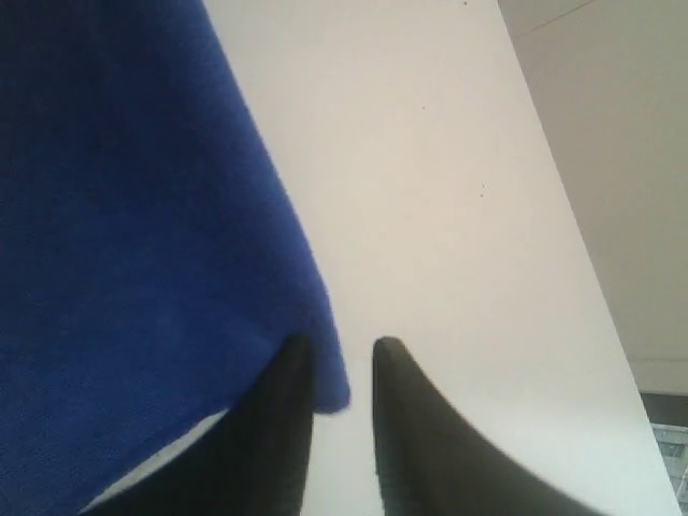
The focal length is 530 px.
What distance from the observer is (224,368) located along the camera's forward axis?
0.177 m

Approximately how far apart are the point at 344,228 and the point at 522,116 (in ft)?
0.601

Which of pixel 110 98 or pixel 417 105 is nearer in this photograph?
pixel 110 98

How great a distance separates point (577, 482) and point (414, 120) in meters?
0.235

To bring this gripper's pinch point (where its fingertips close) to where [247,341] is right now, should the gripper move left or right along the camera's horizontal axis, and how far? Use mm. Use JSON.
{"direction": "left", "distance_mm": 32}

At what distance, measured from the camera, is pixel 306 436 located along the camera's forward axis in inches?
4.02

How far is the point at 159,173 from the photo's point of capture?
0.588 ft

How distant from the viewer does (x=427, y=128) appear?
0.290 m

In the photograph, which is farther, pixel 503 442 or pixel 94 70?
pixel 503 442

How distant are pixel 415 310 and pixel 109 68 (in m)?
0.168

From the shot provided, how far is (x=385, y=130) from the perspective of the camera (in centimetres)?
26.9

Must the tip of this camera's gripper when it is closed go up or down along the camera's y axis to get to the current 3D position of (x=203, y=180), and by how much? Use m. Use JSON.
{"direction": "up", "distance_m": 0.051}

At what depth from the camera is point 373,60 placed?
272 millimetres

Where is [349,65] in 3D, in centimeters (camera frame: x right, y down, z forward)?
(0.4, -8.3, 26.0)

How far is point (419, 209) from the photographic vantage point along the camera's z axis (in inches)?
10.82

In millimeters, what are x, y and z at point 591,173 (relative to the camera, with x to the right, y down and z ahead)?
(242, -59, 519)

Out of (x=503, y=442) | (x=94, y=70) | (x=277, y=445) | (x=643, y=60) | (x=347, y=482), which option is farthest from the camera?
(x=643, y=60)

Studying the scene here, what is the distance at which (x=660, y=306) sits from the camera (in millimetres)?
518

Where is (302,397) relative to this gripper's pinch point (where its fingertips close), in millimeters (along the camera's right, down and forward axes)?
(-6, -3, -27)

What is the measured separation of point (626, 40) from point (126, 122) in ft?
1.475

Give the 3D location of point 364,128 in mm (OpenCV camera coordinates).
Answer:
(11, -52, 260)

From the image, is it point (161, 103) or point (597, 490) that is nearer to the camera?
point (161, 103)

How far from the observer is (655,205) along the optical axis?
485 millimetres

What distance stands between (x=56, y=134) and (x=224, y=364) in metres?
0.089

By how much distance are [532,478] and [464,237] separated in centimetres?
23.3

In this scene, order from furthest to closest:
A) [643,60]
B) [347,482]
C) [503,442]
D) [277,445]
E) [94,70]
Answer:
[643,60], [503,442], [347,482], [94,70], [277,445]

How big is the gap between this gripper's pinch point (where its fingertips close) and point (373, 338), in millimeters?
121
